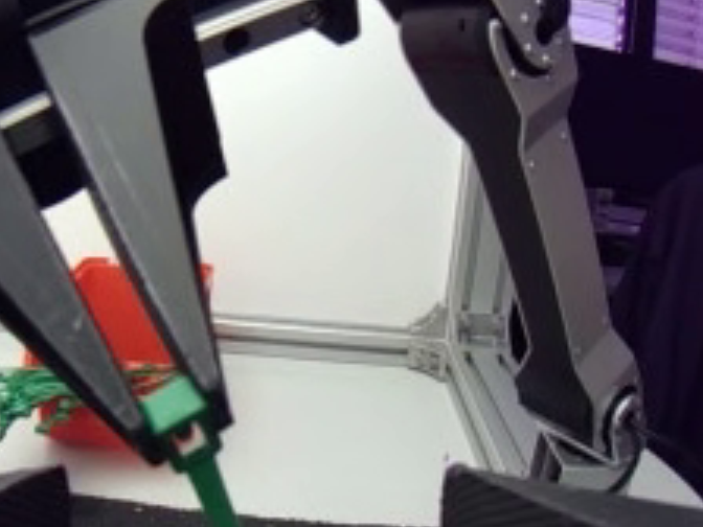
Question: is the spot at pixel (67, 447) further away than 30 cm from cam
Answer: yes

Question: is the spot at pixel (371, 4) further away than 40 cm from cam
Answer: yes

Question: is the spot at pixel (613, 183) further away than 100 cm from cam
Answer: yes

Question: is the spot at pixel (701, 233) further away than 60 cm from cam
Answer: yes

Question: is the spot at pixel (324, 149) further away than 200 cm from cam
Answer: no

